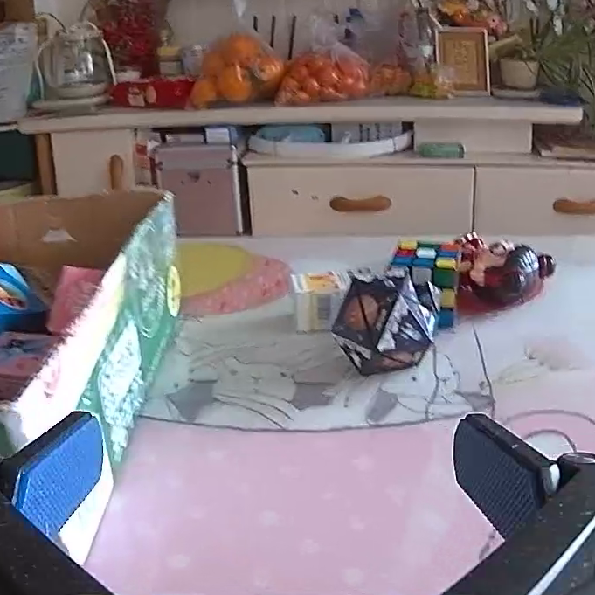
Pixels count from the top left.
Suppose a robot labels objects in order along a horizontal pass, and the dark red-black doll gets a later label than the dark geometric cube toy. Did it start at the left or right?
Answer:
left
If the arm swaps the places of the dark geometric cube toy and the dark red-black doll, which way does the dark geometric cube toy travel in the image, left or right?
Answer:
right
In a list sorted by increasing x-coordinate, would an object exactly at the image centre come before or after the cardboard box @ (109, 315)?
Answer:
after
